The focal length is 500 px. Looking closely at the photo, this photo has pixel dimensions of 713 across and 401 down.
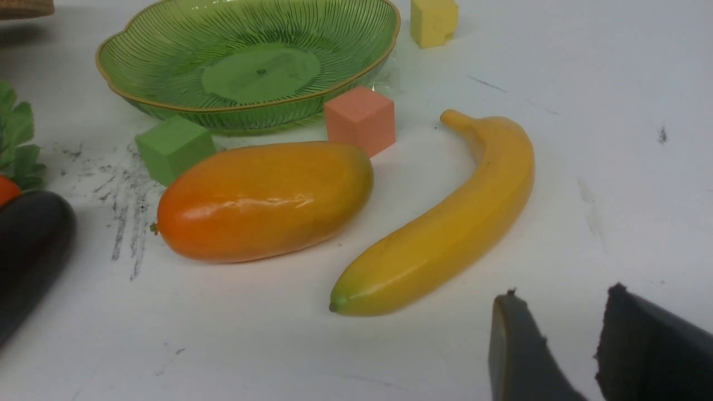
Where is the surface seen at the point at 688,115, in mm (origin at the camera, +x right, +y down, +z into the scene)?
(234, -69, 370)

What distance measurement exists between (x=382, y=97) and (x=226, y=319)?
0.181 meters

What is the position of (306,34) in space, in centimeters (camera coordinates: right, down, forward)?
(-6.0, -17.3, 49.9)

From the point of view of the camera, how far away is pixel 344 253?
292mm

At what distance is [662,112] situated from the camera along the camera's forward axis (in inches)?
14.80

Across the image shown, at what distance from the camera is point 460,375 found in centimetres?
23.2

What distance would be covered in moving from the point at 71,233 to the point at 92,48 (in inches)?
12.16

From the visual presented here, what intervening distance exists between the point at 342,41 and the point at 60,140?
25.3cm

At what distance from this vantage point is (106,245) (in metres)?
0.308

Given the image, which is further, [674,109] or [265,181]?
[674,109]

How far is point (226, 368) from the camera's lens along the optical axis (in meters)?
0.242

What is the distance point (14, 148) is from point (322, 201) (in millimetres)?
213

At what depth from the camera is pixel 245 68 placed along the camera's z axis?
462 millimetres

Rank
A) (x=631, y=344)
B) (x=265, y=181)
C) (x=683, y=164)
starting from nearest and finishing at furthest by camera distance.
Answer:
1. (x=631, y=344)
2. (x=265, y=181)
3. (x=683, y=164)

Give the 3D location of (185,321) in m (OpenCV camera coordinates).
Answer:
(-0.095, 0.058, 0.264)

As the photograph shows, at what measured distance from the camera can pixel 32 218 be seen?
0.909 ft

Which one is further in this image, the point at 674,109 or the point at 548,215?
the point at 674,109

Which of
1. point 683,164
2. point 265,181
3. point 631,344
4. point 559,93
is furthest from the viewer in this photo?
point 559,93

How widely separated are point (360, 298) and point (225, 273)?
0.292ft

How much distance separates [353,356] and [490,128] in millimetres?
176

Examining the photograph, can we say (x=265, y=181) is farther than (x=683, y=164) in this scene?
No

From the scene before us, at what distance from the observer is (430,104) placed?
40.3 cm

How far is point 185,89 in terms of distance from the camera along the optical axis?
1.423 feet
